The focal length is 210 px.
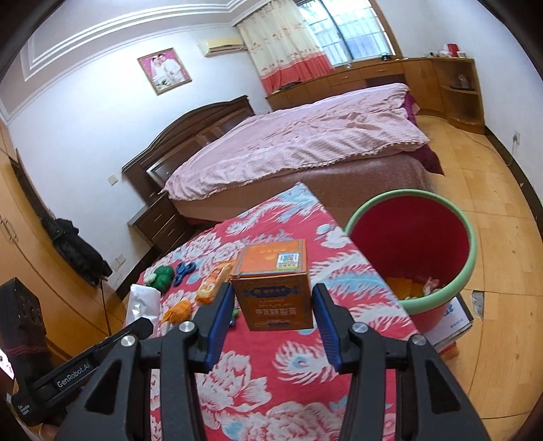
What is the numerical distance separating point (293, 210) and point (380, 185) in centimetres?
42.3

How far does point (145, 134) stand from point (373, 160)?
221.2cm

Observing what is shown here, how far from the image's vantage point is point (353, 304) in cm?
22.6

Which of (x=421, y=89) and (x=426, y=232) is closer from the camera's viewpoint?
(x=426, y=232)

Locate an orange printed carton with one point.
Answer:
(275, 292)

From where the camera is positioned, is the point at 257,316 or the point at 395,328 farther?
the point at 395,328

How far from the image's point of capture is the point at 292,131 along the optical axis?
1.291 meters

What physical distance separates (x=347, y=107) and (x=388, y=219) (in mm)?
1244

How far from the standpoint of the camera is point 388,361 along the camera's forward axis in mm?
63

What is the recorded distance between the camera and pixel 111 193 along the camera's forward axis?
1.571 m

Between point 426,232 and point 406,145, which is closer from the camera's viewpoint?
point 426,232

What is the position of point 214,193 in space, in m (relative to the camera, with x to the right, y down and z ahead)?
(-0.367, -0.268, 1.275)

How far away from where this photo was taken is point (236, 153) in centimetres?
151.2

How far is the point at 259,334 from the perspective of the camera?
254 mm

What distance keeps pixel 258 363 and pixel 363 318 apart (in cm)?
13.7

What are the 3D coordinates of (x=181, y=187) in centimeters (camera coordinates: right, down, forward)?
(-77.0, -40.3, 160.2)

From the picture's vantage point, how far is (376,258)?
1.404 ft

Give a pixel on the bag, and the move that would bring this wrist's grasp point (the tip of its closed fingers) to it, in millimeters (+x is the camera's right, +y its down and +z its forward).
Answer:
(144, 302), offset (-124, 28, 36)

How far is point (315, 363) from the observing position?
0.632 ft
